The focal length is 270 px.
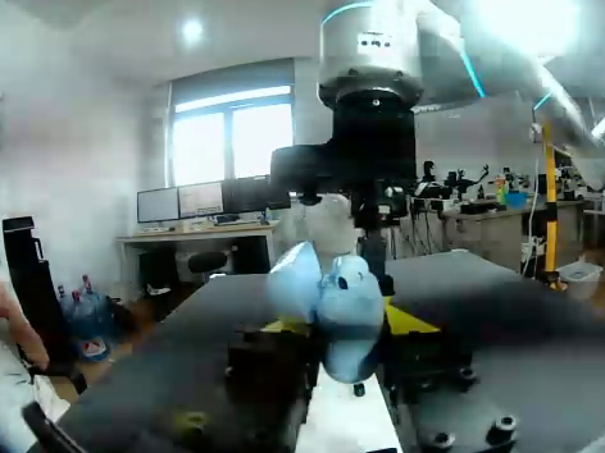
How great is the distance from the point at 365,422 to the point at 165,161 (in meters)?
3.238

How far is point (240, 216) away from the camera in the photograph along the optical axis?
251.1 cm

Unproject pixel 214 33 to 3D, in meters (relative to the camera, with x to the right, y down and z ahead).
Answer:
(-0.930, -1.776, 1.990)

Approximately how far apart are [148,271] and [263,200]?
5.108 ft

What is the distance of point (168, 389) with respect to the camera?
0.777 ft

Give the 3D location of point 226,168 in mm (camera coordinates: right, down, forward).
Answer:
(-866, -630, 2889)

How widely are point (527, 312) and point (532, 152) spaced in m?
3.324

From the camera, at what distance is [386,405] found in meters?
0.190

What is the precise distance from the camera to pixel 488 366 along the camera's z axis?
199mm

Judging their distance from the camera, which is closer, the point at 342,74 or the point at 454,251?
the point at 342,74

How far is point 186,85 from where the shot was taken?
2.740 meters

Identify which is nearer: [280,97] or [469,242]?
[469,242]

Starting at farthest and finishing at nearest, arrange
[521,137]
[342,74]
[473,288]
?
[521,137] → [473,288] → [342,74]

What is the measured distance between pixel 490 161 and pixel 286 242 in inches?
94.56

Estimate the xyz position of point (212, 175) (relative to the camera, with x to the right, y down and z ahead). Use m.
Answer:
(-1.037, -0.549, 2.905)

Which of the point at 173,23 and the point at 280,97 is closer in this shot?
the point at 173,23

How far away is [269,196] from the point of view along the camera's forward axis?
8.093 ft

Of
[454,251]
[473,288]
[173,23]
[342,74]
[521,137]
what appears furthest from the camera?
[521,137]

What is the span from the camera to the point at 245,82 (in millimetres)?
2690

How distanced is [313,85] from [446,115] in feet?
4.953

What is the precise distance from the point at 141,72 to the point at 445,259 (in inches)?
130.73

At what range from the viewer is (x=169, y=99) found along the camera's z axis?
2.773 meters

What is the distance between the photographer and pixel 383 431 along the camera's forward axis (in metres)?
0.159
